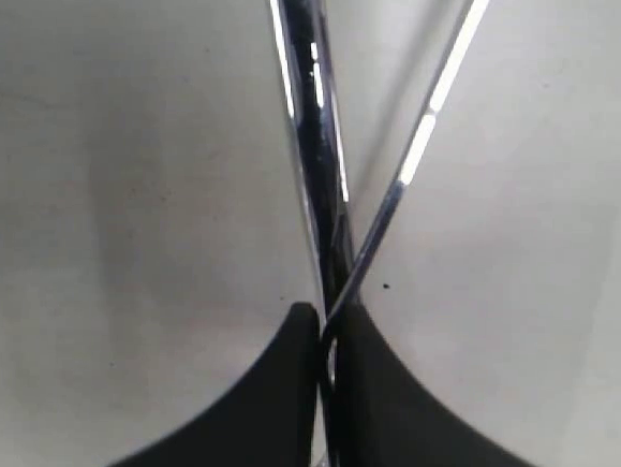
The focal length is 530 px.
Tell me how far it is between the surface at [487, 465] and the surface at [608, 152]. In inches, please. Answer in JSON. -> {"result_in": 3.6}
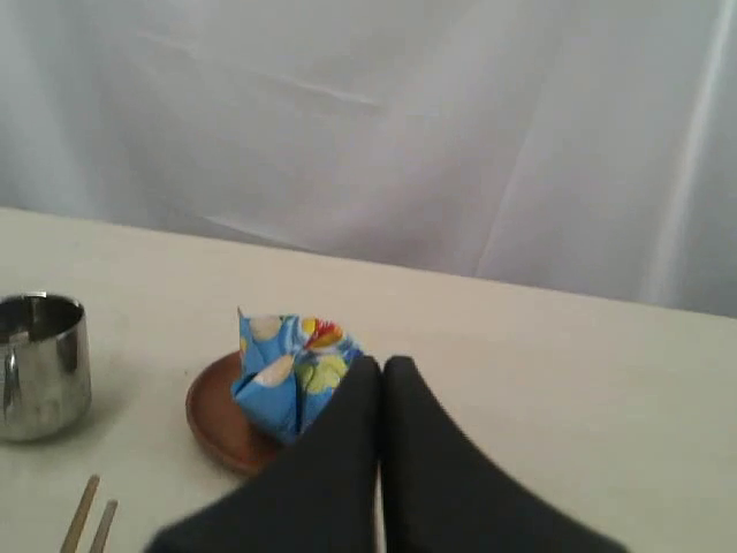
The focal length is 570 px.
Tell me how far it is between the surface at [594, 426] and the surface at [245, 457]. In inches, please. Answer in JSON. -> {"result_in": 11.3}
